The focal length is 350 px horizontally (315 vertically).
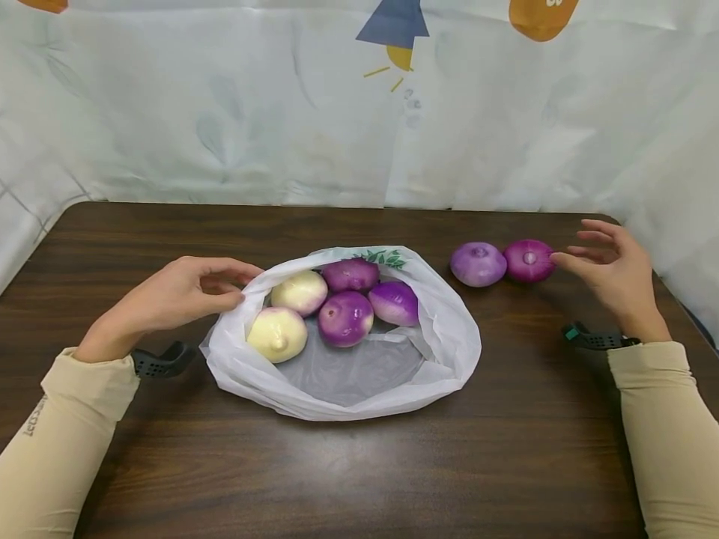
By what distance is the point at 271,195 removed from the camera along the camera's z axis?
61.8cm

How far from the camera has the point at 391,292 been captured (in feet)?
1.432

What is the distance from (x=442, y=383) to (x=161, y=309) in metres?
0.291

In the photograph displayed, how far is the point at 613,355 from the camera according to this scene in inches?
16.53

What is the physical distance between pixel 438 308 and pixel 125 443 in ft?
1.267

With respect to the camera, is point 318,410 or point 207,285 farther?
point 207,285

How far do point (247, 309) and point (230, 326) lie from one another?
3.4 centimetres

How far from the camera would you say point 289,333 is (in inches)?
16.06

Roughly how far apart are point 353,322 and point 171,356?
0.659 feet

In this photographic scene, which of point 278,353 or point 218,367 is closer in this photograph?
point 218,367

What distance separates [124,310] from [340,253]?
238 millimetres

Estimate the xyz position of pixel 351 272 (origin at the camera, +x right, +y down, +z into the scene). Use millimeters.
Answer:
(-11, 5, 463)

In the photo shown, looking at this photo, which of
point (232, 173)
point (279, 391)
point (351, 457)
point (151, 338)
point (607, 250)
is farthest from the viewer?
point (232, 173)

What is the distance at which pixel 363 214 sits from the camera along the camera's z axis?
64.3 cm

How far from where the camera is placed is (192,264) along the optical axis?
34.9 centimetres

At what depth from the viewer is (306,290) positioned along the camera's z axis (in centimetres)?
45.1

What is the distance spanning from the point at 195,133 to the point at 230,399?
408mm

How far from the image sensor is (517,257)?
1.737ft

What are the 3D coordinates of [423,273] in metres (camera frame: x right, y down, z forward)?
(0.081, 0.006, 0.445)

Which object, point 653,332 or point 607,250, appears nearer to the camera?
point 653,332

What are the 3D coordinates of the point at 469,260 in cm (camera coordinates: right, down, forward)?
(16.2, -1.5, 51.6)

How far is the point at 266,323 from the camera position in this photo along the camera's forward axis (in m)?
0.402

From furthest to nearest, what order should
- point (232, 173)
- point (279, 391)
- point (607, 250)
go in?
1. point (232, 173)
2. point (607, 250)
3. point (279, 391)
